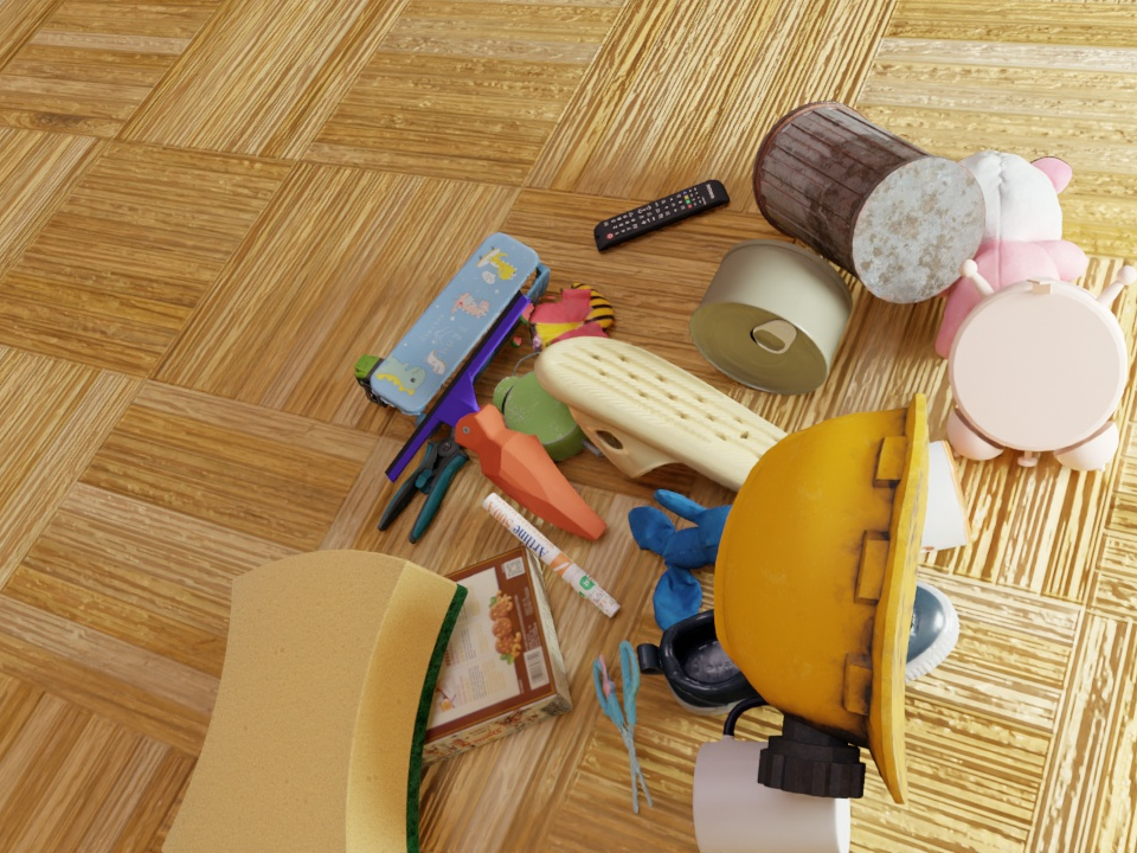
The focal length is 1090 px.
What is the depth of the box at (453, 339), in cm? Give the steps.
Opposite edges: (378, 403), (532, 248)
True size across the line of sight ~ 21.2 cm
Size in pixels = sqrt((532 - 378)**2 + (403 - 248)**2) = 218 px
Depth = focal length * true size / size in pixels = 1090 * 21.2 / 218 = 106.0 cm
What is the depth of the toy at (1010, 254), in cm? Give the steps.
Opposite edges: (978, 152), (947, 357)
True size across the line of sight ~ 18.1 cm
Size in pixels = sqrt((978 - 947)**2 + (357 - 152)**2) = 207 px
Depth = focal length * true size / size in pixels = 1090 * 18.1 / 207 = 95.3 cm
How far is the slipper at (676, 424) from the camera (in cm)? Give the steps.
Opposite edges: (540, 352), (746, 479)
True size across the line of sight ~ 21.1 cm
Size in pixels = sqrt((746 - 540)**2 + (479 - 352)**2) = 242 px
Depth = focal length * true size / size in pixels = 1090 * 21.1 / 242 = 95.0 cm
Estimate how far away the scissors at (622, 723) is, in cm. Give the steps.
Opposite edges: (619, 644), (639, 809)
True size across the line of sight ~ 12.4 cm
Size in pixels = sqrt((639 - 619)**2 + (809 - 644)**2) = 166 px
Depth = focal length * true size / size in pixels = 1090 * 12.4 / 166 = 81.4 cm
